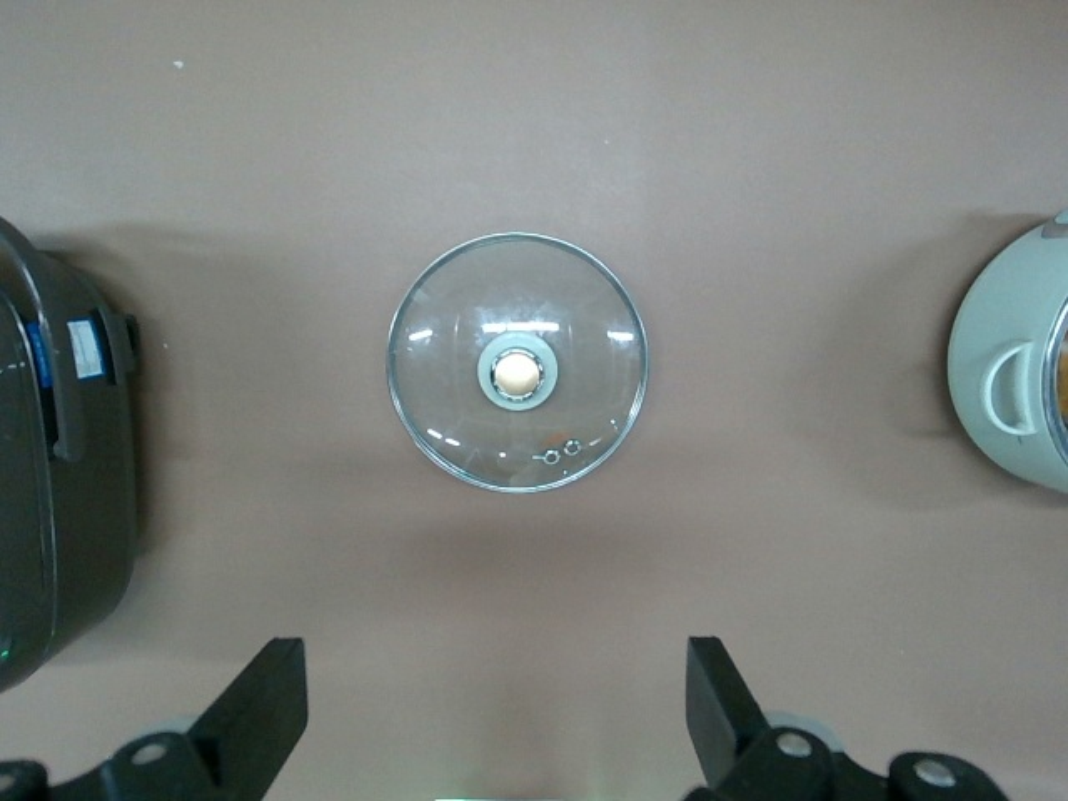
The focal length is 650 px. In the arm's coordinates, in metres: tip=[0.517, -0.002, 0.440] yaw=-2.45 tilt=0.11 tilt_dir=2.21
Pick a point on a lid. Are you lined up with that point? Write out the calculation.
Lid: pixel (518, 364)
Spot straight below the gripper: (530, 384)
Offset right in the image ≈ -0.011 m
Offset up in the image ≈ 0.018 m
Image right, in the arm's axes = (cos(yaw), sin(yaw)) = (cos(-2.45), sin(-2.45)) = (-0.770, -0.638)
Image up, in the arm's axes = (-sin(yaw), cos(yaw)) = (0.638, -0.770)
Move = offset right * image right + offset up * image up = -0.011 * (-0.770, -0.638) + 0.018 * (0.638, -0.770) = (0.020, -0.007) m
Target = tip + move = (0.517, -0.002) + (0.020, -0.007) = (0.537, -0.009) m
Distance to move = sqrt(0.020^2 + (-0.007)^2) = 0.021 m
Lined up (within 0.02 m)? 0.021 >= 0.02, so no
